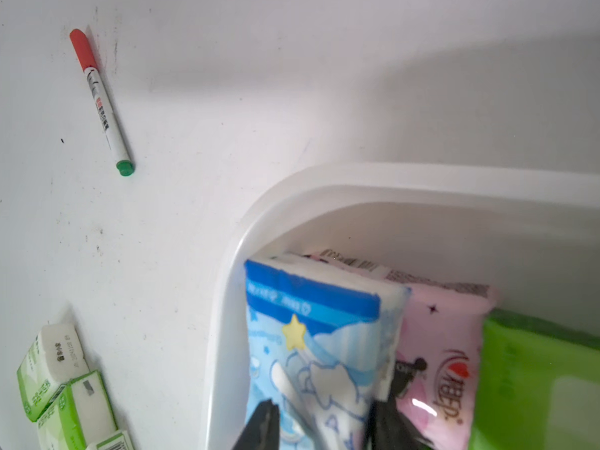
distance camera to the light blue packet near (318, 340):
0.084 m
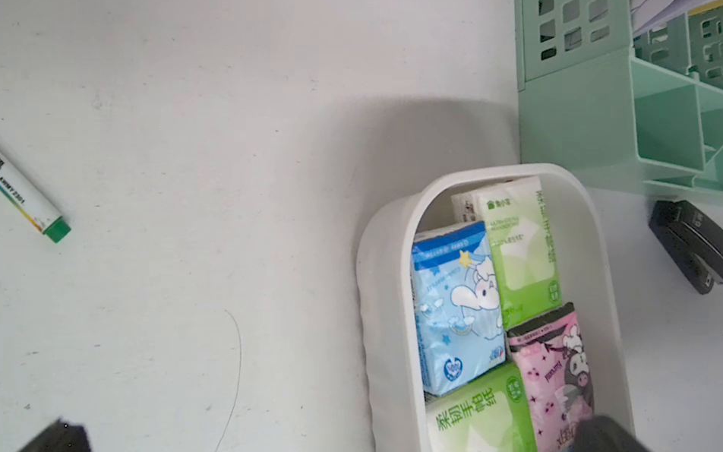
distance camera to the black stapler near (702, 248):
0.478 m
